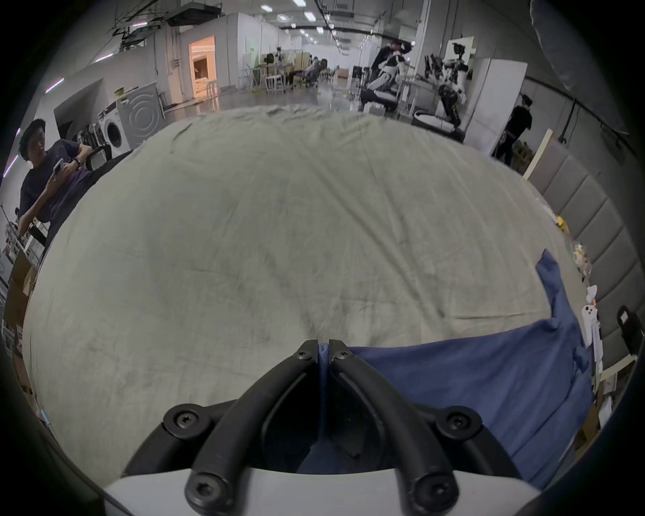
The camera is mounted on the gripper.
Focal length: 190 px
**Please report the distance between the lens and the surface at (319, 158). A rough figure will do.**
35 cm

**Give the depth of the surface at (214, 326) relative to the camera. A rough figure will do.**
16 cm

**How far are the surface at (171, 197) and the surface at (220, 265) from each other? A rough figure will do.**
21 cm

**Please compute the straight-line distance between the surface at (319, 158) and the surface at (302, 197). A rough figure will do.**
14 cm

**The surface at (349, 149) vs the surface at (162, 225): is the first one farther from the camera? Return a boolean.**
true

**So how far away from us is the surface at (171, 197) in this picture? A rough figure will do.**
26 cm

